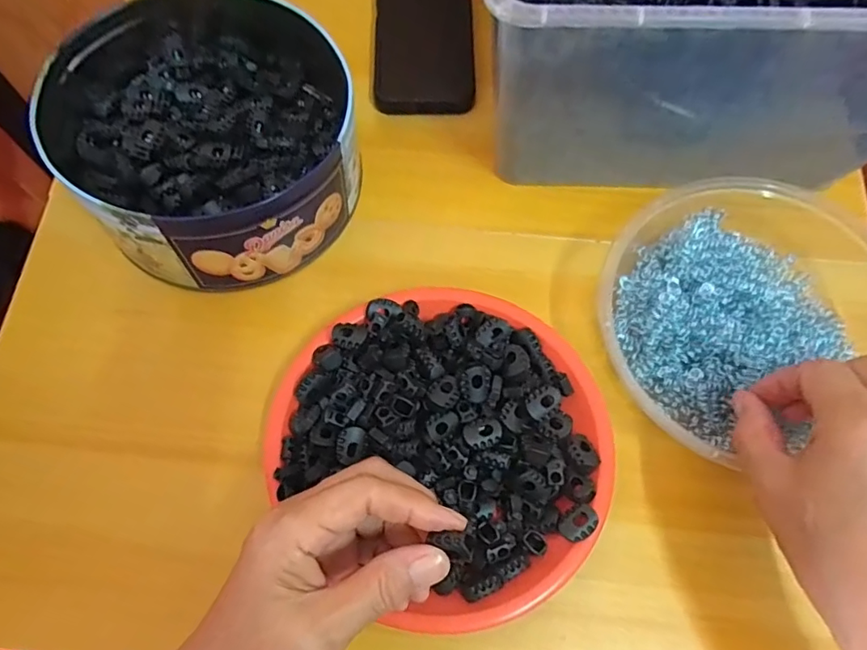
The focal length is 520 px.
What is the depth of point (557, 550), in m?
0.284
